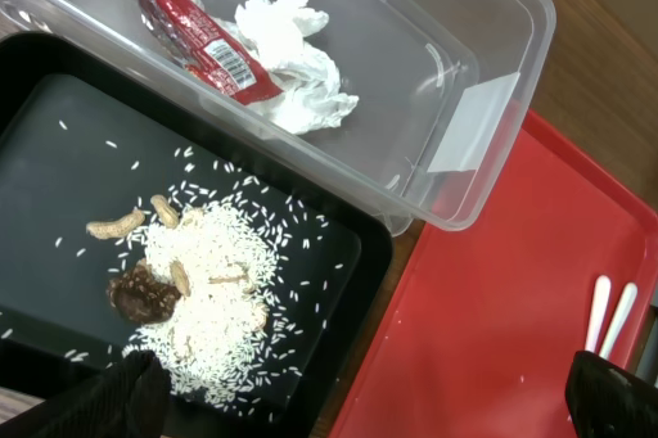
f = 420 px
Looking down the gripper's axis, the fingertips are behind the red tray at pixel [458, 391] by 0.207 m.
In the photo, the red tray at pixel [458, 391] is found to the right of the gripper.
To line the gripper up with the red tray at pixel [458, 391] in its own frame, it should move 0.083 m to the right and 0.235 m down.
